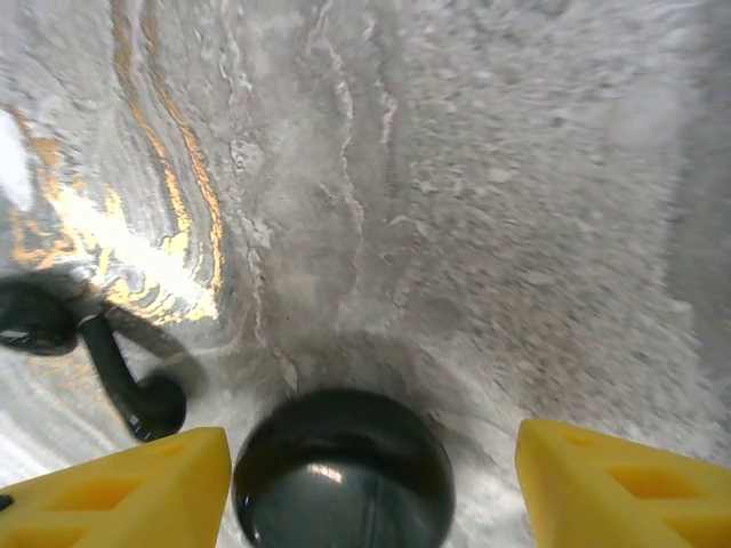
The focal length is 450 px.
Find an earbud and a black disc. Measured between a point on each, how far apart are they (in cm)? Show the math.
Earbud: pixel (39, 325), depth ≈ 9.4 cm
Black disc: pixel (344, 468), depth ≈ 8.9 cm
Offset across the image ≈ 7.1 cm
Depth offset = 9.4 - 8.9 = 0.5 cm
Distance = √(offset across the image² + depth offset²) = √(7.1² + 0.5²) = 7.1 cm
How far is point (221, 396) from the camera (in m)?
0.107
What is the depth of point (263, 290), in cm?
9.6
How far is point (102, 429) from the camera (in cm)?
11.3
